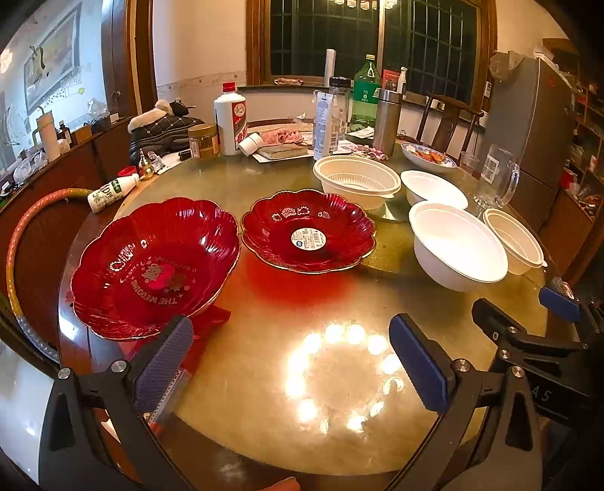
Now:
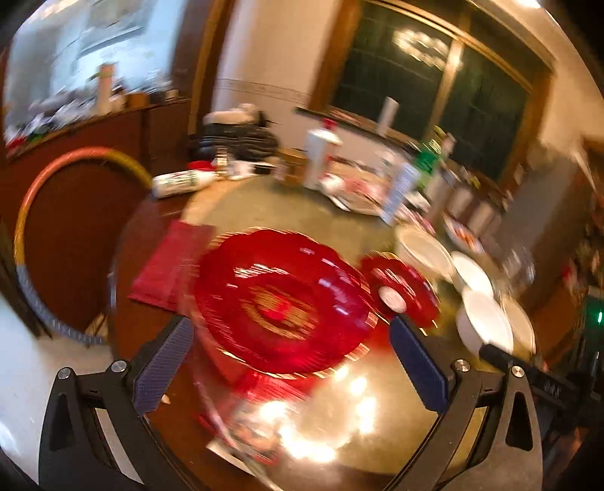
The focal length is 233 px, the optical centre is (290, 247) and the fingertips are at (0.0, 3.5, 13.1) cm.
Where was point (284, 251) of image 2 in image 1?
[163, 219]
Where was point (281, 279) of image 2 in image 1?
[162, 248]
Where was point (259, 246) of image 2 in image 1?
[139, 222]
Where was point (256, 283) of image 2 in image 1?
[140, 259]
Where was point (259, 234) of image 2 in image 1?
[137, 212]
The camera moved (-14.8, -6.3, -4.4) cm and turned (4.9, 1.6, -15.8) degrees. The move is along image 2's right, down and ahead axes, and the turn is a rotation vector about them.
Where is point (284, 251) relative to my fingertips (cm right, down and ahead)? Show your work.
Same point in image 1: (163, 219)
Lens distortion: too large to triangulate
Estimated depth ≈ 30.9 cm
Right of the camera = (x - centre x) · depth / focal length = (284 - 290) · 30.9 / 233 = -0.8 cm
Down from the camera = (y - centre y) · depth / focal length = (251 - 247) · 30.9 / 233 = 0.5 cm
Offset = (right, down, depth) - fingertips = (-0.8, 0.5, 30.9) - (0.0, 3.5, 13.1) = (-0.8, -3.0, 17.8) cm
If I closed now, would that point be between the fingertips? no
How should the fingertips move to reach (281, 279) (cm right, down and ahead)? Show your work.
Same point in image 1: (162, 248)
Lens distortion: too large to triangulate
Estimated depth ≈ 30.1 cm
Right of the camera = (x - centre x) · depth / focal length = (281 - 290) · 30.1 / 233 = -1.2 cm
Down from the camera = (y - centre y) · depth / focal length = (279 - 247) · 30.1 / 233 = 4.1 cm
Offset = (right, down, depth) - fingertips = (-1.2, 4.1, 30.1) - (0.0, 3.5, 13.1) = (-1.2, 0.6, 17.0) cm
If I closed now, would that point be between the fingertips? no
